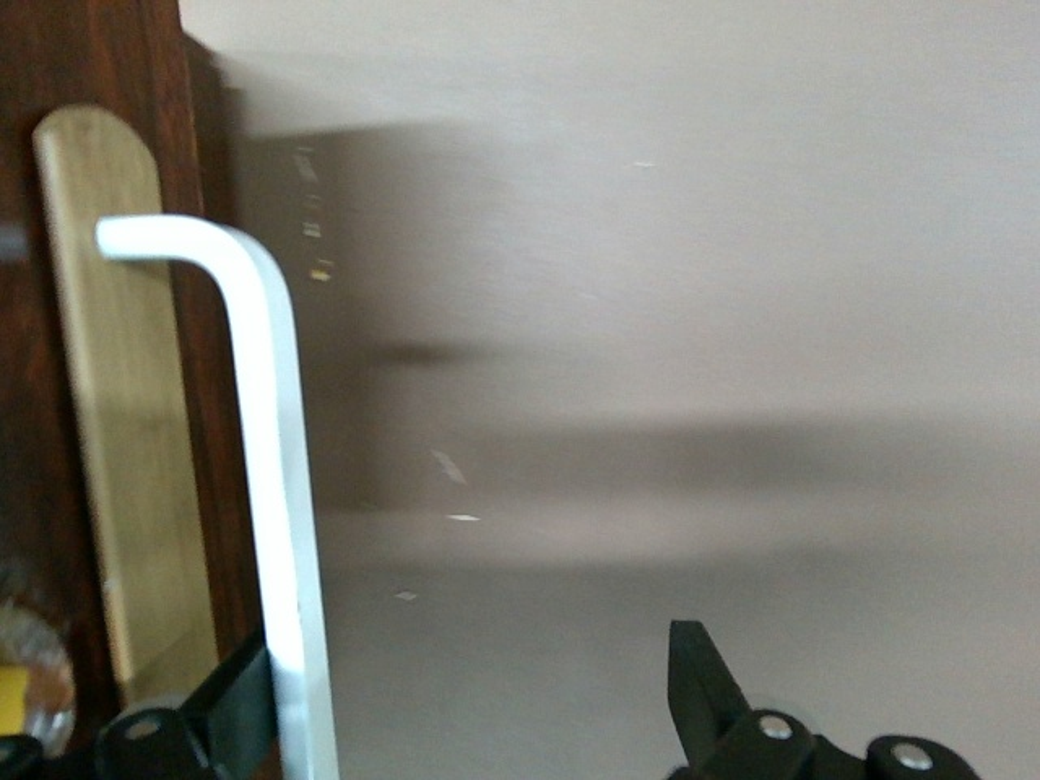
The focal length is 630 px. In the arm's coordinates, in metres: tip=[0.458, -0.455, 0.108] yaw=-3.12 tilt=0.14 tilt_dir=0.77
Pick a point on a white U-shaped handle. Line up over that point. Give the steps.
White U-shaped handle: pixel (247, 275)
Spot straight below the gripper: (526, 496)
Gap right in the picture: about -0.038 m
Gap up in the picture: about 0.093 m
Picture right, in the arm's axes = (cos(yaw), sin(yaw)) = (cos(-3.12), sin(-3.12)) = (-1.000, -0.022)
Picture up, in the arm's axes = (-sin(yaw), cos(yaw)) = (0.022, -1.000)
Move = gap right * picture right + gap up * picture up = -0.038 * (-1.000, -0.022) + 0.093 * (0.022, -1.000) = (0.040, -0.092) m
Goal = tip + move = (0.458, -0.455) + (0.040, -0.092) = (0.498, -0.547) m
Length of the move = sqrt(0.040^2 + (-0.092)^2) = 0.100 m
Lined up before the move (within 0.02 m)? 0.100 >= 0.02, so no
